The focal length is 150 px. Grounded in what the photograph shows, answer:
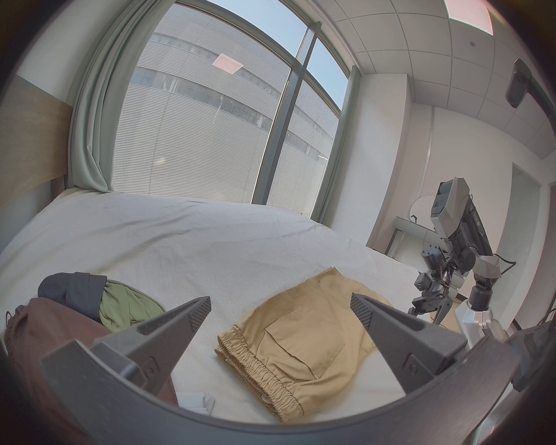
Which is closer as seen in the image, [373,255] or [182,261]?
[182,261]

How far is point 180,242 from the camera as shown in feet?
1.416

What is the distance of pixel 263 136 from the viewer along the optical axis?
139.0 cm

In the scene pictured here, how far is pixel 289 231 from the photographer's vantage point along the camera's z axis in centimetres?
91.2

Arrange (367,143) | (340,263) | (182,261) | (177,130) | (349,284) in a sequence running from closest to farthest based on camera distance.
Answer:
(182,261) → (349,284) → (340,263) → (177,130) → (367,143)

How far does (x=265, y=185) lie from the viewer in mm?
1490

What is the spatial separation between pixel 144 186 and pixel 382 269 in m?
1.635

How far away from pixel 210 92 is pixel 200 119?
247mm

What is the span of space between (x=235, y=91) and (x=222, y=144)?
49.7cm

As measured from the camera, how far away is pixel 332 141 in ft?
6.647

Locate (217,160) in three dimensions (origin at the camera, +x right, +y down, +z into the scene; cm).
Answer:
(-51.9, -53.6, 118.7)

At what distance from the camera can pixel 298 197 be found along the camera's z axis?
197.0cm

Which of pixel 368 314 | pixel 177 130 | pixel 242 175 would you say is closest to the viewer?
pixel 368 314

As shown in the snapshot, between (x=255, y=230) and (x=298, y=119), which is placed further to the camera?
(x=298, y=119)

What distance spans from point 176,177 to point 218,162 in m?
0.369

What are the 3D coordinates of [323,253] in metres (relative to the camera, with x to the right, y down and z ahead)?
(0.219, 0.150, 0.701)

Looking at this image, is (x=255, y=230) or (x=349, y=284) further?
(x=255, y=230)

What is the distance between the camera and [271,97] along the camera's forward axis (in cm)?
125.3

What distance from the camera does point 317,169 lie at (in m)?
2.010

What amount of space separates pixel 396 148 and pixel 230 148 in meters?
2.043

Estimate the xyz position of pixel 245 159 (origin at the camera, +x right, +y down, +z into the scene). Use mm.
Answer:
(-314, -610, 1360)

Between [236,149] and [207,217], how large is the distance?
834 mm

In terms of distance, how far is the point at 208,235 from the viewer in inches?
21.57
